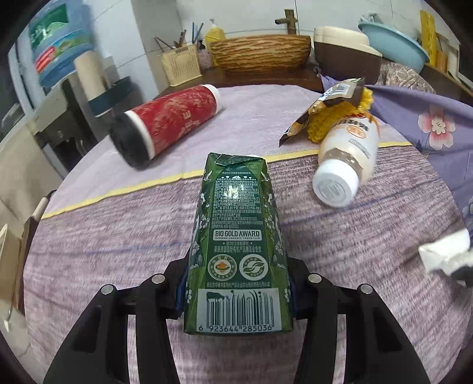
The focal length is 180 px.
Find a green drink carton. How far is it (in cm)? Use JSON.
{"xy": [236, 245], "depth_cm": 8.2}
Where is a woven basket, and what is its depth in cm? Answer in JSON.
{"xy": [260, 53], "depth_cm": 41.3}
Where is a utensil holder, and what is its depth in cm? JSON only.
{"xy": [180, 65], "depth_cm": 53.8}
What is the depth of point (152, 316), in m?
0.05
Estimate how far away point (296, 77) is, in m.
0.44
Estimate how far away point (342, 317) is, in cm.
9.6
